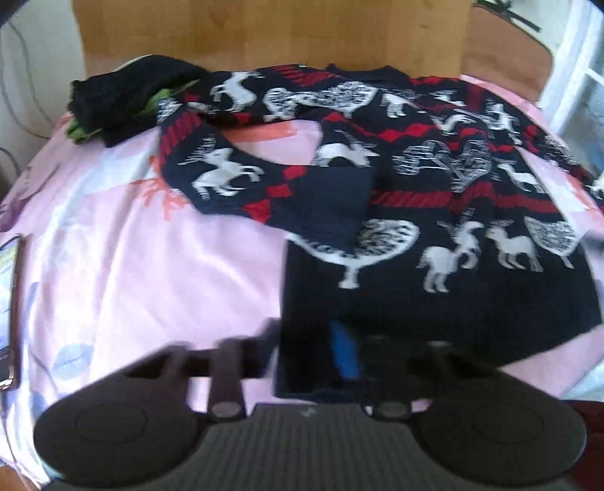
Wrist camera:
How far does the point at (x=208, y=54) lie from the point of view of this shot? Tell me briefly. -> The range from the camera to the point at (x=208, y=54) is 39.6 cm.
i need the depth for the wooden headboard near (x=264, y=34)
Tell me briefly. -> From the lens, the wooden headboard near (x=264, y=34) is about 38.6 cm away.
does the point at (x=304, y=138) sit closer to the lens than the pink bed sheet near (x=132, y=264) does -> No.
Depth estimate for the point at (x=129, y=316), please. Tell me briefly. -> The z-distance from the camera to the point at (x=129, y=316) is 16.0 cm.
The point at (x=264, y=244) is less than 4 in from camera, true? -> No.
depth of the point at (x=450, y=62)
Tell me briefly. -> From where the picture was taken, the point at (x=450, y=62) is about 44.0 cm away.
